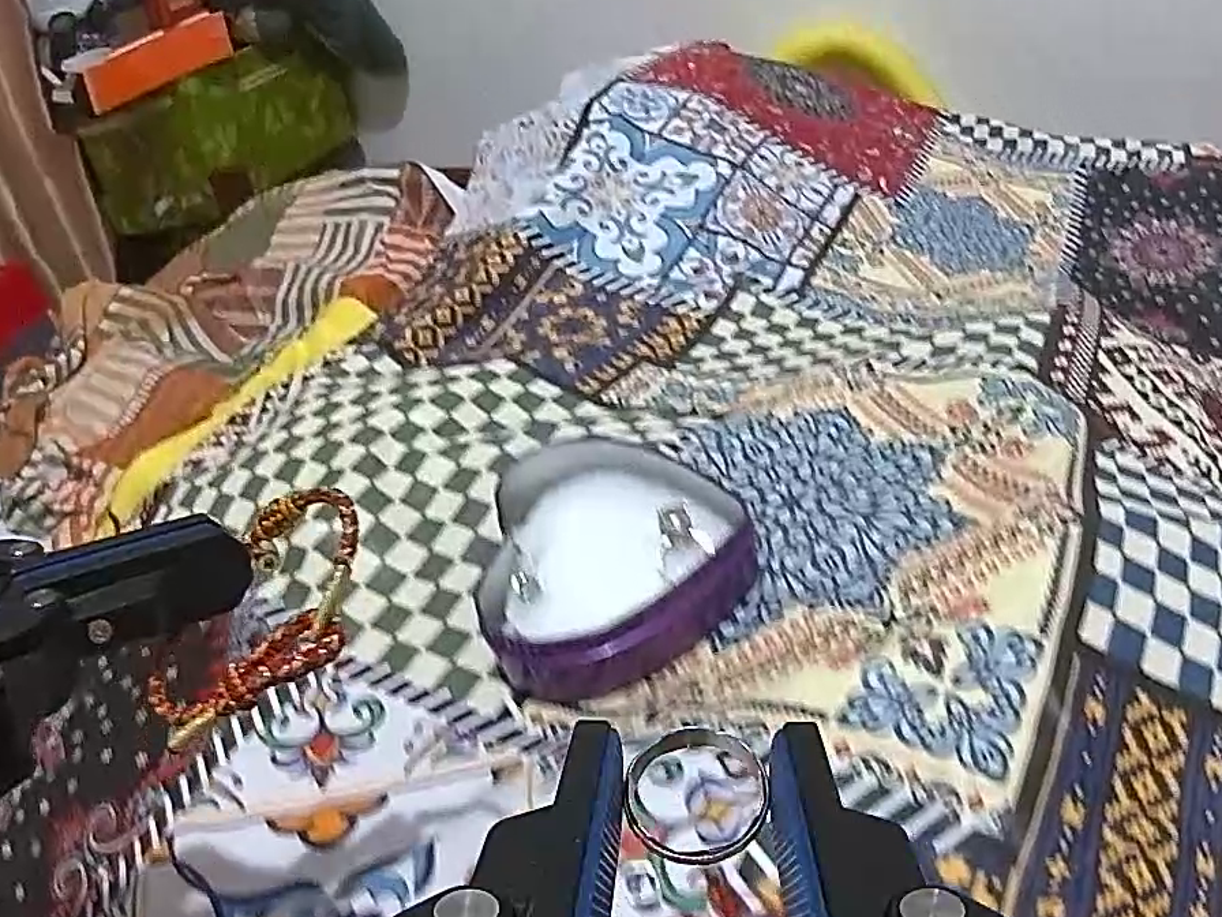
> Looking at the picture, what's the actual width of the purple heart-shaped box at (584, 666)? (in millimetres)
I'd say 97 millimetres.
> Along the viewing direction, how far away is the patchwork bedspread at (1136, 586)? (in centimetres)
25.7 centimetres from the camera.
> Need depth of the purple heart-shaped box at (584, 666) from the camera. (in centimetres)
Approximately 27.8 centimetres.
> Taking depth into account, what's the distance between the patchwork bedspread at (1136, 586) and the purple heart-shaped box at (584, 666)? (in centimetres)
It comes to 19.0 centimetres.
